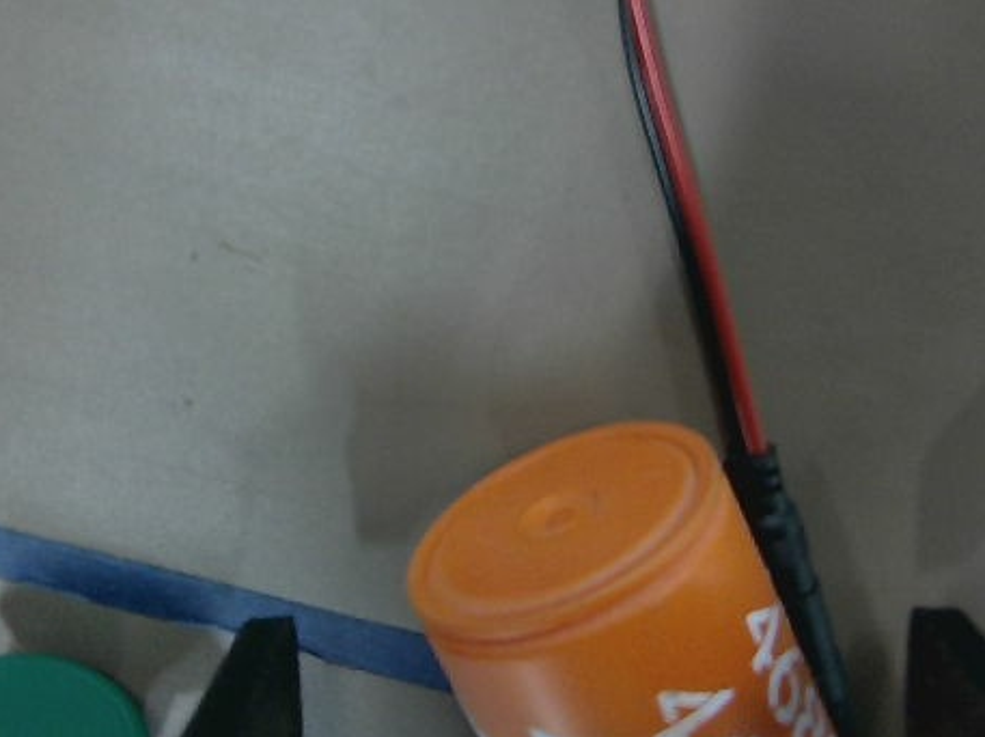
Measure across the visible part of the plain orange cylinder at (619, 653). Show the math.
Physical size ≈ 4.2 cm
Endpoints: (469, 720), (771, 586)
Size in the image = √((771 − 469)² + (720 − 586)²) = 330 px
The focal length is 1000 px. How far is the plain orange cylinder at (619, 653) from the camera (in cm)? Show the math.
Depth = focal length × physical size / size in the image = 1000 × 4.2 / 330 = 12.7 cm
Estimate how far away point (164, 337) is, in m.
0.156
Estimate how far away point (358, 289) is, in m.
0.154
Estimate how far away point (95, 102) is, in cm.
14.6
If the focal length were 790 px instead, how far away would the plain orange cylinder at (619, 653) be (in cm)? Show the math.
Depth = focal length × physical size / size in the image = 790 × 4.2 / 330 = 10.1 cm
